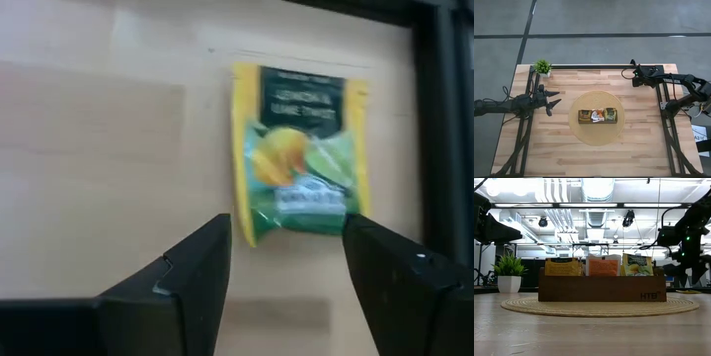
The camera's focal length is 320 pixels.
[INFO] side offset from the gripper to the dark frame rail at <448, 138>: Right: 3 inches.
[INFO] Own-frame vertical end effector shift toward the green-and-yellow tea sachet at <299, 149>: Up.
